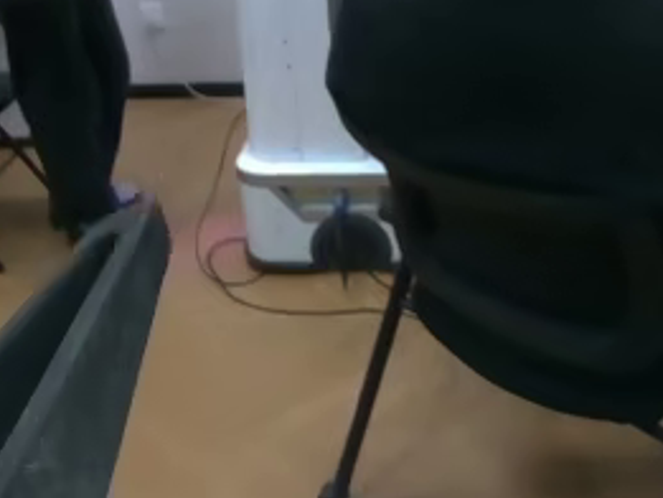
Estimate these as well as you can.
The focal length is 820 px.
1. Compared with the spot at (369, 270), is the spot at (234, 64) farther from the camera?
yes
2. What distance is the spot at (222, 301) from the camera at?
Roughly 208 cm.
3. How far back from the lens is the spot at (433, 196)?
About 106 cm.
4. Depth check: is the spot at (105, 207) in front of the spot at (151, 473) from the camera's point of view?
no
